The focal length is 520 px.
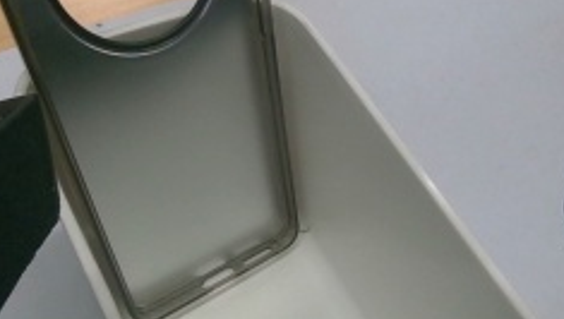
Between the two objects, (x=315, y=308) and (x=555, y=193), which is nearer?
(x=315, y=308)

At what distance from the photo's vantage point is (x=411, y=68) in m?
0.30

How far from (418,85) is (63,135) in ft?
0.68

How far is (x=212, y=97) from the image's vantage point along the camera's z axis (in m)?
0.18

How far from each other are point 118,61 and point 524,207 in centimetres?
21.1

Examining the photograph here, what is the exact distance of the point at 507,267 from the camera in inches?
9.70

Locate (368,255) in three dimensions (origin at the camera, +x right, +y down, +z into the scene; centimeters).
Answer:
(3.2, 3.6, 19.3)

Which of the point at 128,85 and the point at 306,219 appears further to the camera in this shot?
the point at 306,219

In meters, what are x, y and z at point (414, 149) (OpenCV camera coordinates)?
(0.069, -0.005, 0.275)

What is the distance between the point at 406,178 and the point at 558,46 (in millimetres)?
238

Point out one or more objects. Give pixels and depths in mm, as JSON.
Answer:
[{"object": "bin", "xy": [440, 219], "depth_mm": 150}, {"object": "case", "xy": [166, 147], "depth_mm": 183}]

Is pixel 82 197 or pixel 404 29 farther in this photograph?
pixel 404 29

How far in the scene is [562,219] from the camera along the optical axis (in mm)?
264

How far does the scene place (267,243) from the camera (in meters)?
0.23

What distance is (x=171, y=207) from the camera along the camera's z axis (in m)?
0.20

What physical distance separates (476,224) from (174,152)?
155mm

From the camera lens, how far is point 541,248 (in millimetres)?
254

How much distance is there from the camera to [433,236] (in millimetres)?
155
